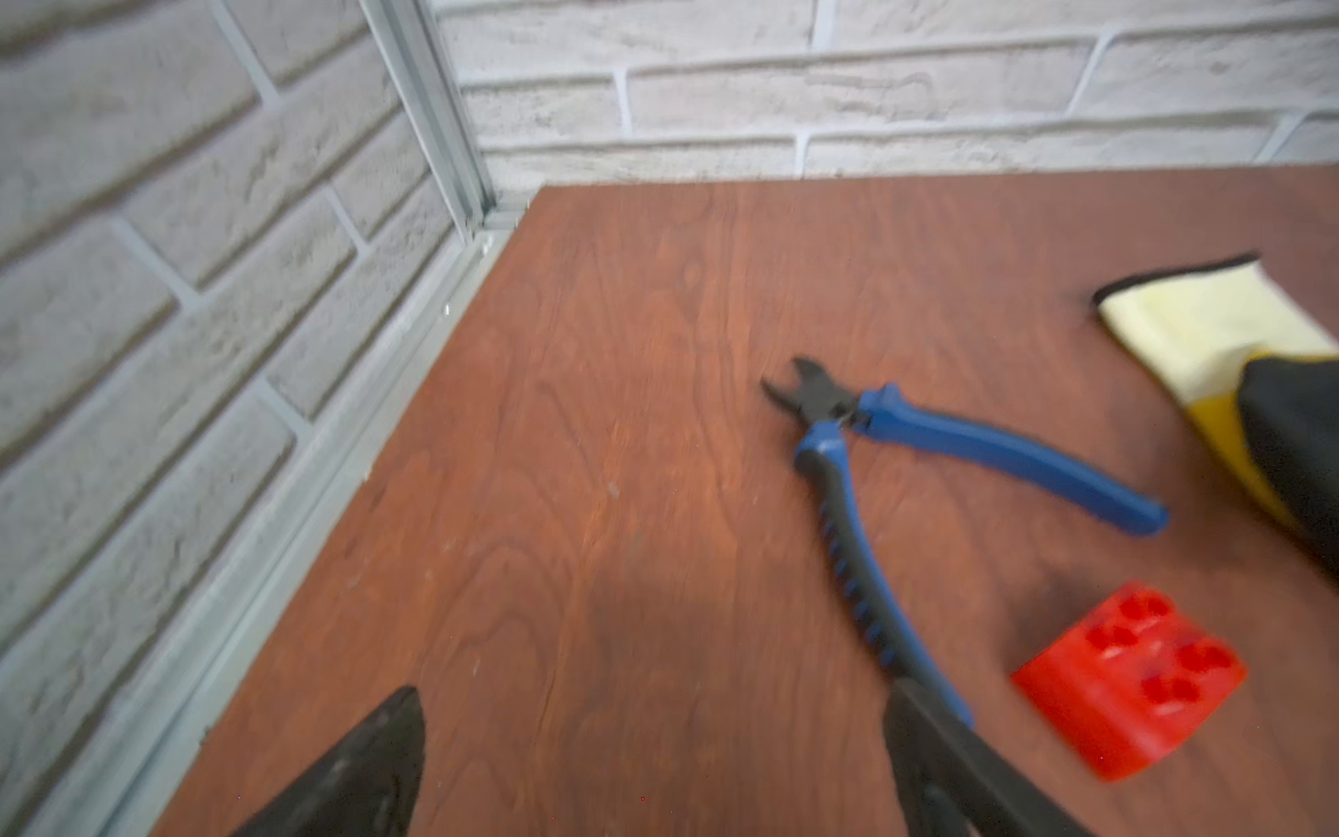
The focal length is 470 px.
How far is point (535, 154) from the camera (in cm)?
41.4
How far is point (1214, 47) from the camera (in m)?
0.31
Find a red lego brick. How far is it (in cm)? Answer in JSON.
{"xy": [1137, 675], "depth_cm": 13.3}
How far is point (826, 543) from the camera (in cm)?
19.5
